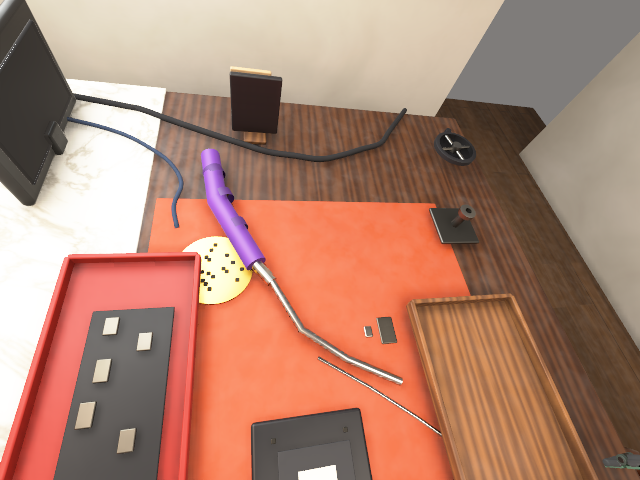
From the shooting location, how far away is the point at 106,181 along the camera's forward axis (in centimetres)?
68.9

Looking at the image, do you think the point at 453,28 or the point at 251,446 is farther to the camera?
the point at 453,28

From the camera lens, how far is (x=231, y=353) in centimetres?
56.0

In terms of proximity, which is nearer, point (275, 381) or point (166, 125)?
point (275, 381)

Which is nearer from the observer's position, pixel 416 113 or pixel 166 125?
pixel 166 125

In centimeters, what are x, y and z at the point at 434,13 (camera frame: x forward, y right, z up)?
(108.4, 39.8, 78.6)

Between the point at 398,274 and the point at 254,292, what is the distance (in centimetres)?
32.5

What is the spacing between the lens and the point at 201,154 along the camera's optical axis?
748 millimetres

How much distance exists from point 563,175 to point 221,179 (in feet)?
7.31

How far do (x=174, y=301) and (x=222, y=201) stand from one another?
0.23 metres

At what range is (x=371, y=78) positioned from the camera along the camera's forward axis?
4.150 feet

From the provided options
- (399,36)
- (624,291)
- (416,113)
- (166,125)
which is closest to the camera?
(166,125)

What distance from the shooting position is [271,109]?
0.79 m

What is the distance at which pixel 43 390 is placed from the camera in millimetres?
472

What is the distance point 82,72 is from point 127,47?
8.03 inches

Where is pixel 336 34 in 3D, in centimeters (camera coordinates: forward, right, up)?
(110.2, 5.8, 72.5)

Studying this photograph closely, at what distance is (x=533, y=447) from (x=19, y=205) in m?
1.08

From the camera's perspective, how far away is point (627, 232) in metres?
1.68

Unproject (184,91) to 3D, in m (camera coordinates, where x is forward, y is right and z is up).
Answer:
(1.209, -0.525, 0.575)

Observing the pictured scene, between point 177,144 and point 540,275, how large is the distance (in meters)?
1.93

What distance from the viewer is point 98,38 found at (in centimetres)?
101.7

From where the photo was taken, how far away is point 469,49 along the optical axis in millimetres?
1213

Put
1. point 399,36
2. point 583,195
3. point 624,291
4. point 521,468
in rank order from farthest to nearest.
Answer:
point 583,195, point 624,291, point 399,36, point 521,468
